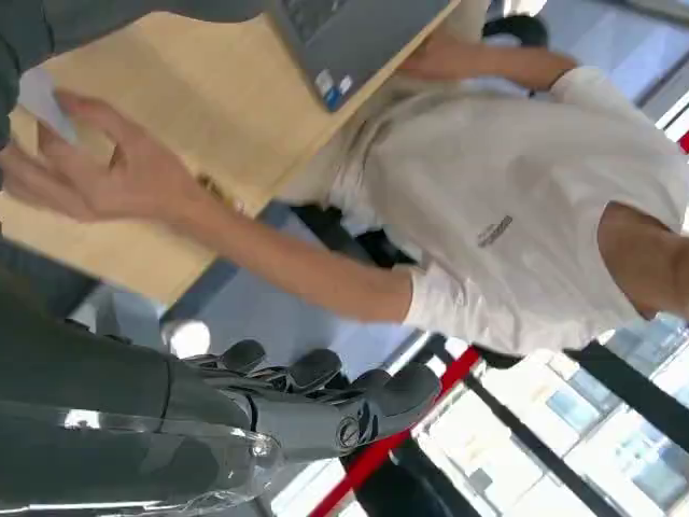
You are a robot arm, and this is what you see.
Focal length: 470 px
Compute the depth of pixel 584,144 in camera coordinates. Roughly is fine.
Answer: About 69 centimetres.
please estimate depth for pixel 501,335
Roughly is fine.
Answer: It's 70 centimetres away.
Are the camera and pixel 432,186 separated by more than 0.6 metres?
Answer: yes
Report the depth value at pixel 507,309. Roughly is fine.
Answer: That's 69 centimetres.
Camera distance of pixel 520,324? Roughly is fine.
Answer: Pixel 520,324 sits about 69 centimetres away.
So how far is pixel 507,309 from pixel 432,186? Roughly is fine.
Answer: They're about 22 centimetres apart.
